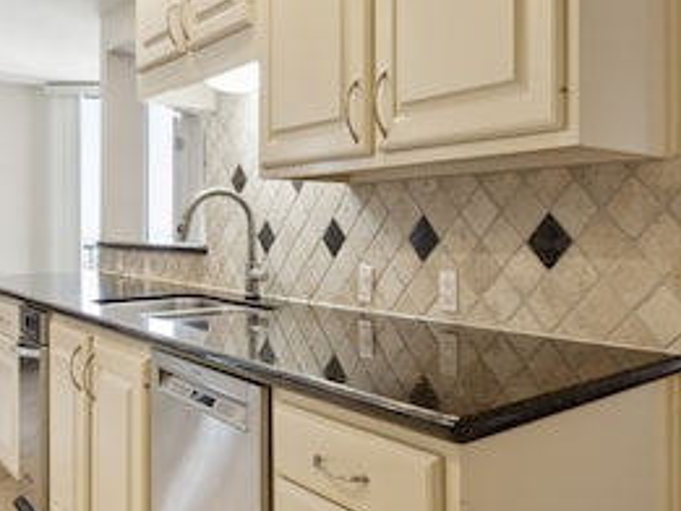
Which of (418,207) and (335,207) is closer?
(418,207)

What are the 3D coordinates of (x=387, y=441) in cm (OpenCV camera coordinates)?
(8, 29, 110)

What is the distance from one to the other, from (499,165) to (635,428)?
682 millimetres

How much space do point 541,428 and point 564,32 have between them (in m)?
0.67

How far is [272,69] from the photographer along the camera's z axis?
1.93 metres

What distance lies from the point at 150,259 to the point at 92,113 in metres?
3.15

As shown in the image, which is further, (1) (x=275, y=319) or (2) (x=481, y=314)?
(1) (x=275, y=319)

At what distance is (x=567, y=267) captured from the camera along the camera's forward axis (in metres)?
1.56

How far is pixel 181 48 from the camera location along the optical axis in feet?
8.02

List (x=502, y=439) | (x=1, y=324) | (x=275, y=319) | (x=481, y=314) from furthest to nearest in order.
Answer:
(x=1, y=324) > (x=275, y=319) > (x=481, y=314) > (x=502, y=439)

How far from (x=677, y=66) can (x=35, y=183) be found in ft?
20.1

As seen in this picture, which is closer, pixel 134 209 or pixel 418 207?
pixel 418 207

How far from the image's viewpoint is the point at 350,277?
7.56 ft

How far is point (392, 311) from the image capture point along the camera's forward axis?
6.93 ft

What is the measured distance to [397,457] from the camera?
1.07 meters

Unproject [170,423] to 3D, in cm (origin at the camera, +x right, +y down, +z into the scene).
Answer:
(-37, 39, 174)

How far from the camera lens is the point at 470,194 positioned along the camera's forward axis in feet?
6.04

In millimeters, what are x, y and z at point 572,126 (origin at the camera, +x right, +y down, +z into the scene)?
(407, -225, 1155)

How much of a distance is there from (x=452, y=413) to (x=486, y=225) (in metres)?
0.90

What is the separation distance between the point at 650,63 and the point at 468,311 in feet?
2.64

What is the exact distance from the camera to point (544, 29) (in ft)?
3.83

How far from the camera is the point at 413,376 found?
1.24 metres

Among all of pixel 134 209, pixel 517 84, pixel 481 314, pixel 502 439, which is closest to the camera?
pixel 502 439
